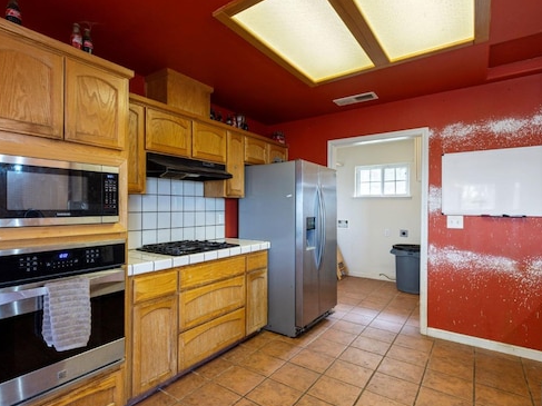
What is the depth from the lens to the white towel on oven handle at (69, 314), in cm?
146.2
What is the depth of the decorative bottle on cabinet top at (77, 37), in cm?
164.6
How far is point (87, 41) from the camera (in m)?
1.700
